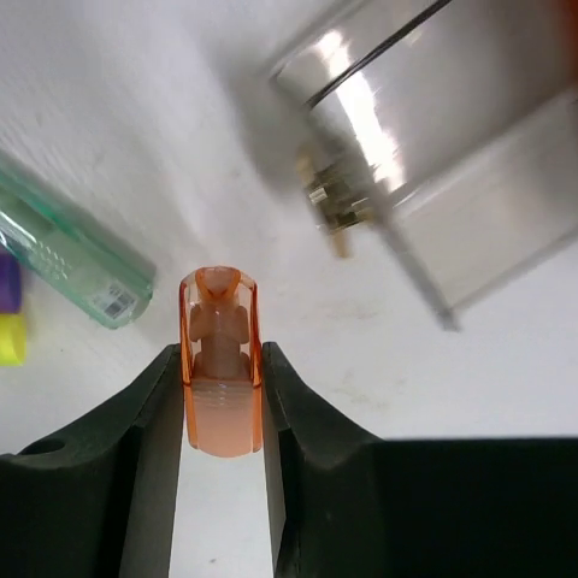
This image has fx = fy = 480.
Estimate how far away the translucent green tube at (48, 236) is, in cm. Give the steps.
Physical size ≈ 2.7 cm
Endpoints: (26, 265), (70, 209)
Apparent size = √((70 − 26)² + (265 − 209)²) = 71 px
Distance = focal length × physical size / apparent size = 480 × 2.7 / 71 = 18.3 cm
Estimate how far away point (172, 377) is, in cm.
11.4
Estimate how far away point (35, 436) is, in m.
0.24
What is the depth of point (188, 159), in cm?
17.7
